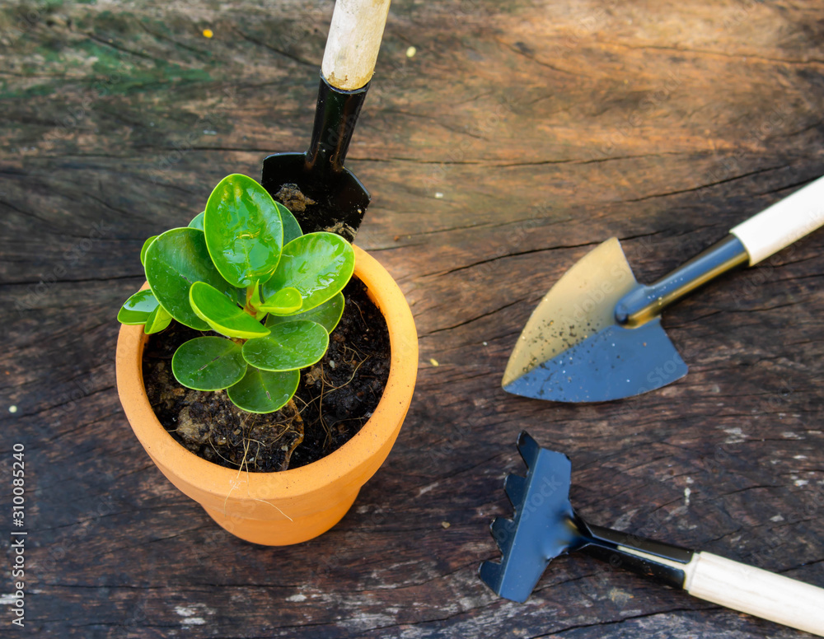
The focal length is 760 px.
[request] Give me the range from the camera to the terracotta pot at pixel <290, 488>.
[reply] About 8.1 inches.
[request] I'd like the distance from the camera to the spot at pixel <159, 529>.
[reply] It's roughly 10.8 inches from the lens.
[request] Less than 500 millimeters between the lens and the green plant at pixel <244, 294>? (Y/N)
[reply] Y.
